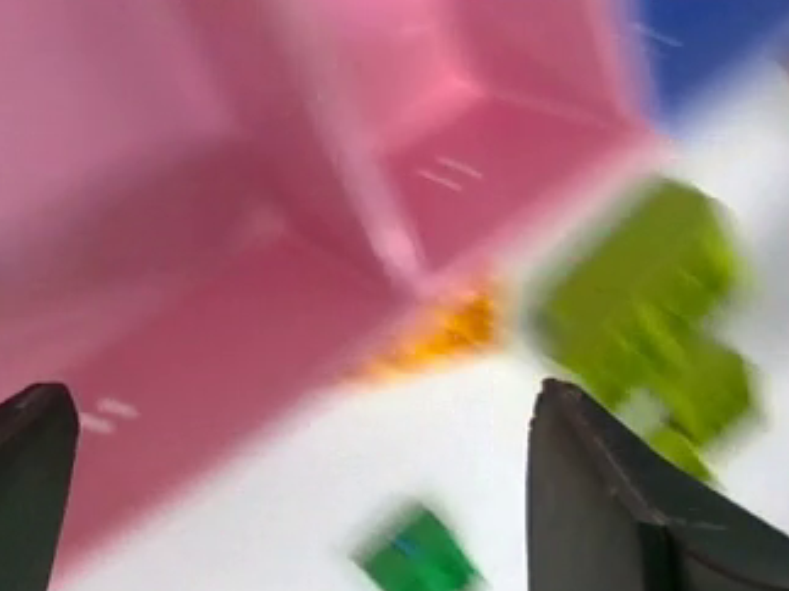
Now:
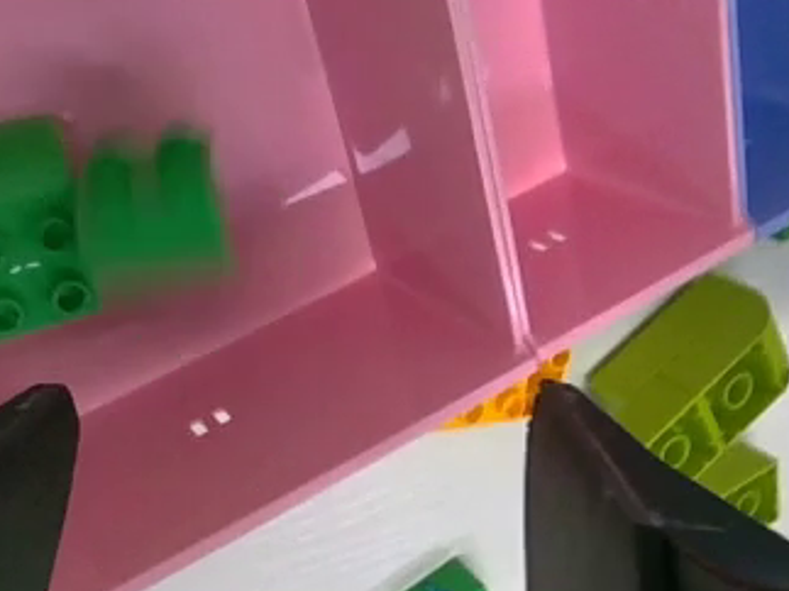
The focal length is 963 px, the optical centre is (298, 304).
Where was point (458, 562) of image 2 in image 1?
[421, 508]
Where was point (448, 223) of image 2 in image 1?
[318, 176]
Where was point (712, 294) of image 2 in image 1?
[651, 198]
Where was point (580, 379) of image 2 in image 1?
[524, 305]
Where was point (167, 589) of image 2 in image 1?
[117, 577]
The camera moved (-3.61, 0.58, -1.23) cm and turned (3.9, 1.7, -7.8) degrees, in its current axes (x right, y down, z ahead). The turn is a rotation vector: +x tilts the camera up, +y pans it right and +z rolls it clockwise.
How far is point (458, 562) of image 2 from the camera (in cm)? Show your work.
Same point in image 1: (421, 508)
Lens distortion: small
With the camera's turn undone = (421, 508) rotated by (-3.9, -1.7, 7.8) degrees = (360, 590)
Shift in x = 360 - 458 = -98 px
Pixels from centre = 360 - 298 = 62 px
Depth = (focal length × move right - pixels from centre × move ahead) / shift = (963 × (-3.61) - 62 × (-1.23)) / (-98) = (-3476.43 - (-76.26)) / (-98) = -3400.17 / (-98) = 34.7 cm
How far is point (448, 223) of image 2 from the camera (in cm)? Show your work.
Same point in image 1: (318, 176)
Lens distortion: small
With the camera's turn undone = (318, 176) rotated by (-3.9, -1.7, 7.8) degrees = (302, 244)
Shift in x = 302 - 448 = -146 px
Pixels from centre = 302 - 298 = 4 px
Depth = (focal length × move right - pixels from centre × move ahead) / shift = (963 × (-3.61) - 4 × (-1.23)) / (-146) = (-3476.43 - (-4.92)) / (-146) = -3471.51 / (-146) = 23.8 cm
